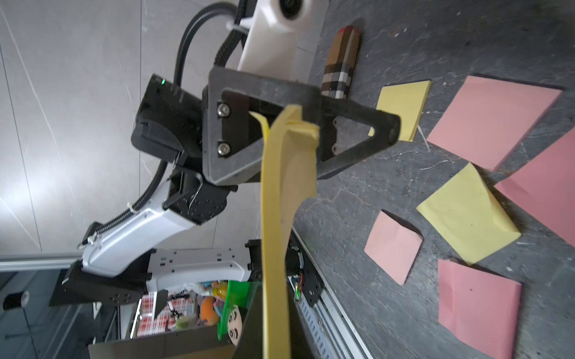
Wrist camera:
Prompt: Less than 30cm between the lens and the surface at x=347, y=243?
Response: No.

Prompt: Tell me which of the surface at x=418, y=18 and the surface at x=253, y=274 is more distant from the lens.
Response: The surface at x=253, y=274 is further away.

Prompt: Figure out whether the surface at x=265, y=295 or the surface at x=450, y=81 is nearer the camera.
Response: Should be the surface at x=265, y=295.

